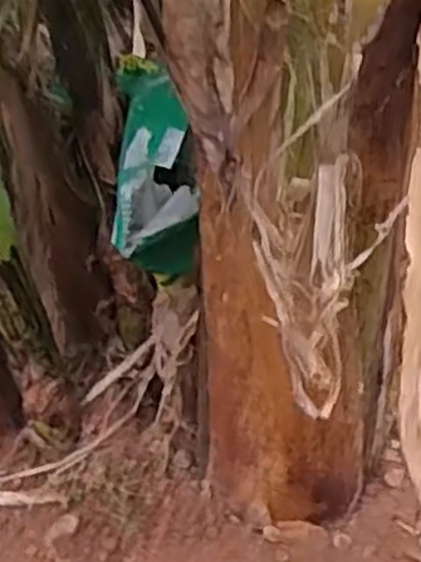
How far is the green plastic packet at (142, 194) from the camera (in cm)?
83.5
